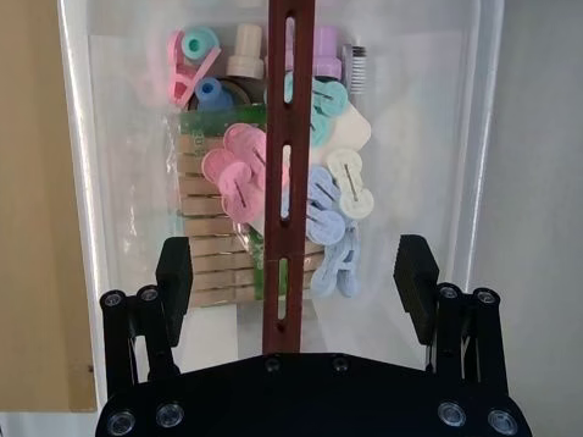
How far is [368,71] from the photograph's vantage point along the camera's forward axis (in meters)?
0.358

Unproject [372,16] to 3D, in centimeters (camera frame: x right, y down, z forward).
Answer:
(5.9, -14.7, 34.6)

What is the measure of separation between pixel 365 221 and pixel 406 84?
10.9 centimetres

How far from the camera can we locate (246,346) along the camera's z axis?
380mm

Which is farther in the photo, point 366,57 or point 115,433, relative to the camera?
point 366,57

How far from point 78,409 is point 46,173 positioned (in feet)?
0.789

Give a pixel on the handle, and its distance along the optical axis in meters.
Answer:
(287, 128), 0.194 meters

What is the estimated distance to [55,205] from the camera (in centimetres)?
40.5

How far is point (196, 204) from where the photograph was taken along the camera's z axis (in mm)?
337

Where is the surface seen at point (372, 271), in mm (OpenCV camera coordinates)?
(65, 42, 392)

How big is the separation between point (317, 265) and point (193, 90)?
0.157 meters

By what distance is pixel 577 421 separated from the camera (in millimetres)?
1320

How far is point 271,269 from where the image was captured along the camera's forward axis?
21.2 cm

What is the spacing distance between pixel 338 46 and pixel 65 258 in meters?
0.297

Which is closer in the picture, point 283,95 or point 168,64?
point 283,95

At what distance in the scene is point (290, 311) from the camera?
22.1 cm

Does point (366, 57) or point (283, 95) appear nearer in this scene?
point (283, 95)

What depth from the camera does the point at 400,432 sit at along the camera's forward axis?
0.354 ft
